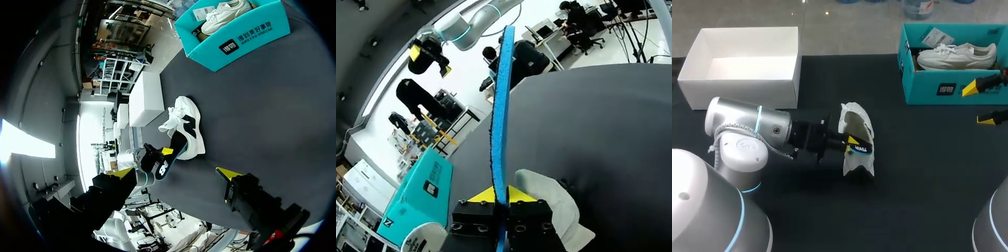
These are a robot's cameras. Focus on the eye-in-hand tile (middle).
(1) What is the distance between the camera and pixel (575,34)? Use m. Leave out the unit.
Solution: 2.440
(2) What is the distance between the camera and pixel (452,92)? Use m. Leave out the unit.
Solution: 2.942
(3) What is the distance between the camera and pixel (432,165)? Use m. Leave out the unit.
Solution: 0.540
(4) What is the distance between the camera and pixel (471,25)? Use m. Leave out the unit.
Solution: 0.501
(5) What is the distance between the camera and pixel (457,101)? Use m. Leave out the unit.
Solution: 2.667
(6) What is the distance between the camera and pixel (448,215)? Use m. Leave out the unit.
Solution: 0.364
